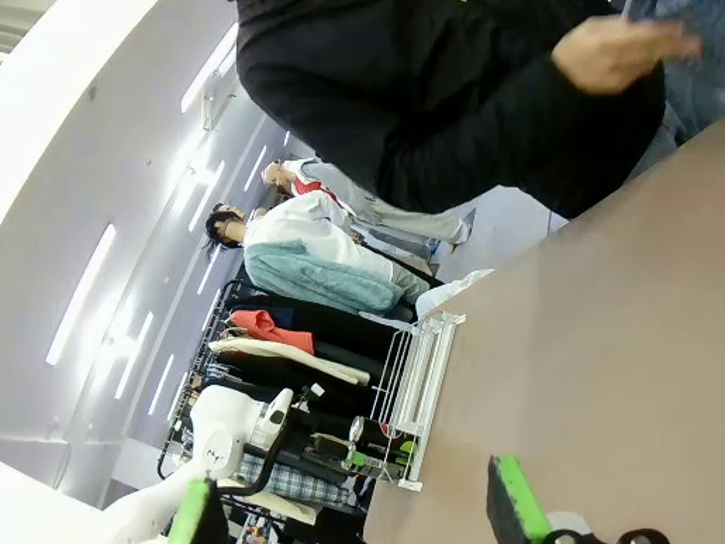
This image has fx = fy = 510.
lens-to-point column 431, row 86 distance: 25 in
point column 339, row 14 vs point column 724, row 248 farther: Point column 339, row 14
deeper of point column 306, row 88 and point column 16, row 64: Point column 16, row 64
